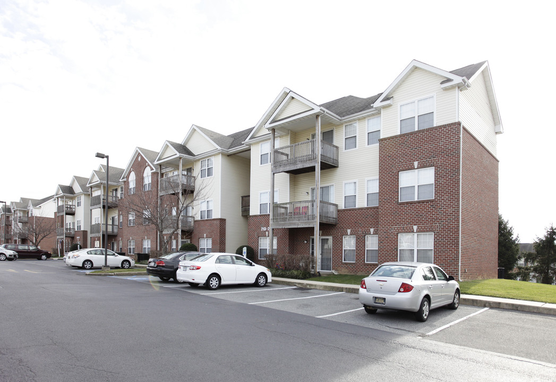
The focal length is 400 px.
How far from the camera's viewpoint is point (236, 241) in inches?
1235

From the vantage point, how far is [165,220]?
29531mm

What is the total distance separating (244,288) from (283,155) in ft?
34.9

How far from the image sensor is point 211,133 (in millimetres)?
33281

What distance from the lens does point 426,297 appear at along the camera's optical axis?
34.0 ft

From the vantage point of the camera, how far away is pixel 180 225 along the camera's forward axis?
3181 centimetres

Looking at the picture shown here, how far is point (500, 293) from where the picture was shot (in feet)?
45.8

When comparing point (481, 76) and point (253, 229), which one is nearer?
point (481, 76)

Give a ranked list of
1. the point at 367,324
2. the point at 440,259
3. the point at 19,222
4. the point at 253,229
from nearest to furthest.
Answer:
the point at 367,324
the point at 440,259
the point at 253,229
the point at 19,222

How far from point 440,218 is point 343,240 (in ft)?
19.7

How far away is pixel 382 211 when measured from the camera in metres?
20.2

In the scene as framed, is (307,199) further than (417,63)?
Yes

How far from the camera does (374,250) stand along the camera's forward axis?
2097 cm

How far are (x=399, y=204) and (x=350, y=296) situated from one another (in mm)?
6696

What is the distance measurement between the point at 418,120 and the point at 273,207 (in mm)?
9779

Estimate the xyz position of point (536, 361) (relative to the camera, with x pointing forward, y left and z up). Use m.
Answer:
(6.96, -4.55, -3.00)

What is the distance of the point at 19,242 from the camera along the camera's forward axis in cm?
7562

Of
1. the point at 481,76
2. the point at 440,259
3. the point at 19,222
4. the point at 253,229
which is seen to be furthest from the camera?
the point at 19,222

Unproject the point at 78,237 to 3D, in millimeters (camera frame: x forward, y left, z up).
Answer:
(52062, 26230, -6190)

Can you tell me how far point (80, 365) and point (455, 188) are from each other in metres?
16.4

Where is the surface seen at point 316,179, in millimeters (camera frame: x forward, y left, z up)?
(22344, -2191, 645)

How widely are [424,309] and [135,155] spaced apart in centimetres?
3603

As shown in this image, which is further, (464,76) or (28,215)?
(28,215)
